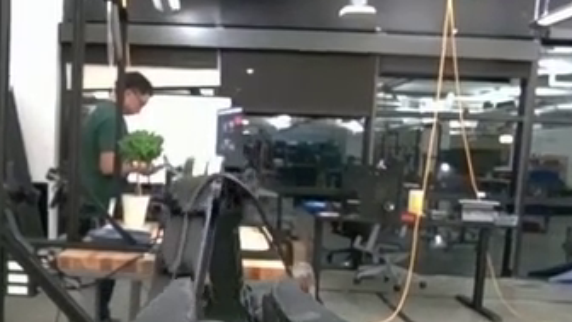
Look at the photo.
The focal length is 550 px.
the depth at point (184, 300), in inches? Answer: 3.4 in.
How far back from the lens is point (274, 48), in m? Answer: 4.809 m.
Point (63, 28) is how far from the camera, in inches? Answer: 162.9 in.
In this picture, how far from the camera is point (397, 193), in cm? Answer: 436.5 cm.
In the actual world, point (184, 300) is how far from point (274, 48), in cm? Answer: 482.0 cm.
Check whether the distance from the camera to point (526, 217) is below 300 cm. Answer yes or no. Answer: No.
